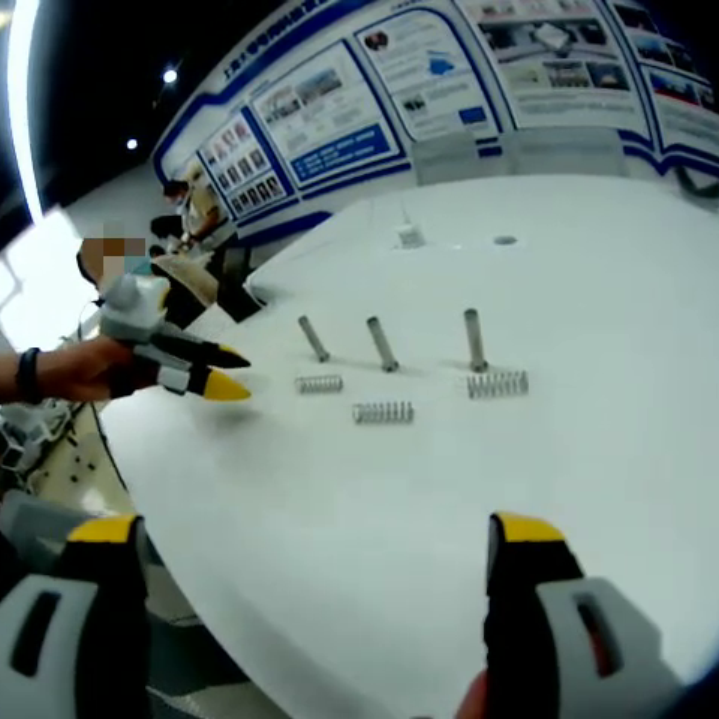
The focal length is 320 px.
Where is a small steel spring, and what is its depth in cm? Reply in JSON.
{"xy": [370, 412], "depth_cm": 26.3}
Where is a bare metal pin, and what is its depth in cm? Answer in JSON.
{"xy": [391, 366], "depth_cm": 30.0}
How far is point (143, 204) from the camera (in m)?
3.513
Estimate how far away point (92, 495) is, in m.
1.744
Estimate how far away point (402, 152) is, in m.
1.802
